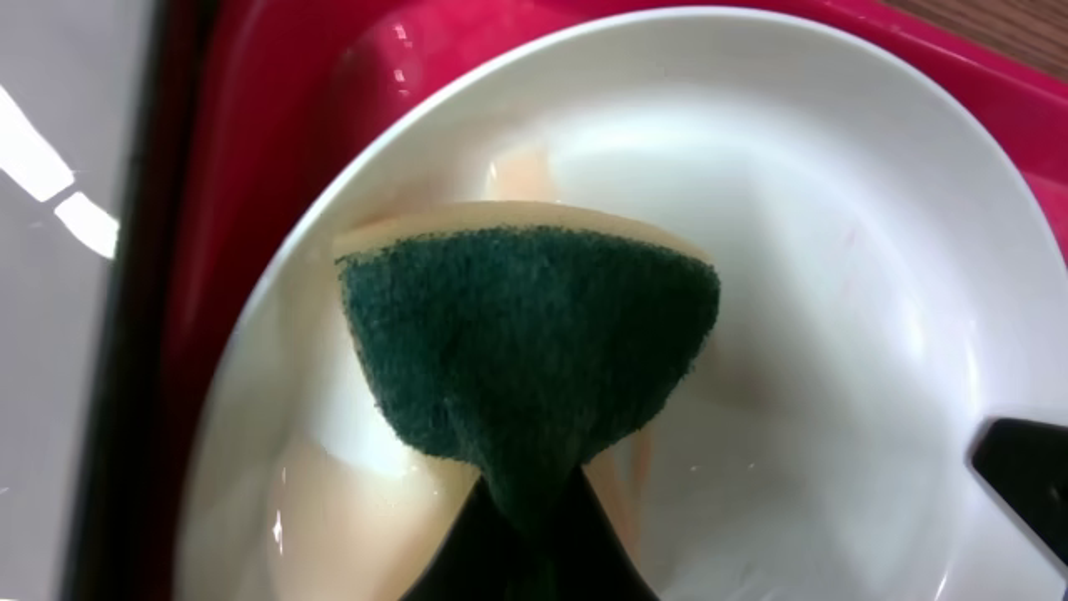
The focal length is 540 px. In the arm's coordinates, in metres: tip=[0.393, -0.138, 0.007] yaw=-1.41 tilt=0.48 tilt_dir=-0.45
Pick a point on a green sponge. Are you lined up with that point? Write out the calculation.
Green sponge: at (531, 308)
Spot straight below the gripper: (529, 493)
Error right in the picture ~ -0.005 m
Error up in the picture ~ 0.034 m
Picture right, in the arm's axes = (cos(yaw), sin(yaw)) = (cos(-1.41), sin(-1.41)) = (0.160, -0.987)
Picture up, in the arm's axes = (-sin(yaw), cos(yaw)) = (0.987, 0.160)
Move = error right * picture right + error up * picture up = -0.005 * (0.160, -0.987) + 0.034 * (0.987, 0.160) = (0.033, 0.010) m
Target = tip + move = (0.393, -0.138) + (0.033, 0.010) = (0.426, -0.128) m
Length of the move = sqrt(0.033**2 + 0.010**2) = 0.034 m
Lined up (within 0.02 m)? 0.034 >= 0.02, so no
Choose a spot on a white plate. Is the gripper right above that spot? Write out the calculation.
White plate: at (731, 126)
Spot straight below the gripper: (529, 493)
Error right in the picture ~ 0.043 m
Error up in the picture ~ 0.068 m
Picture right, in the arm's axes = (cos(yaw), sin(yaw)) = (cos(-1.41), sin(-1.41)) = (0.160, -0.987)
Picture up, in the arm's axes = (-sin(yaw), cos(yaw)) = (0.987, 0.160)
Move = error right * picture right + error up * picture up = 0.043 * (0.160, -0.987) + 0.068 * (0.987, 0.160) = (0.074, -0.032) m
Target = tip + move = (0.393, -0.138) + (0.074, -0.032) = (0.467, -0.170) m
Length of the move = sqrt(0.074**2 + (-0.032)**2) = 0.081 m
Lined up (within 0.02 m)? 0.081 >= 0.02, so no
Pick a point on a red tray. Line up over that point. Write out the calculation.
Red tray: at (324, 65)
Spot straight below the gripper: (529, 493)
Error right in the picture ~ -0.033 m
Error up in the picture ~ 0.075 m
Picture right, in the arm's axes = (cos(yaw), sin(yaw)) = (cos(-1.41), sin(-1.41)) = (0.160, -0.987)
Picture up, in the arm's axes = (-sin(yaw), cos(yaw)) = (0.987, 0.160)
Move = error right * picture right + error up * picture up = -0.033 * (0.160, -0.987) + 0.075 * (0.987, 0.160) = (0.069, 0.045) m
Target = tip + move = (0.393, -0.138) + (0.069, 0.045) = (0.462, -0.093) m
Length of the move = sqrt(0.069**2 + 0.045**2) = 0.082 m
Already lined up (within 0.02 m)? 0.082 >= 0.02, so no
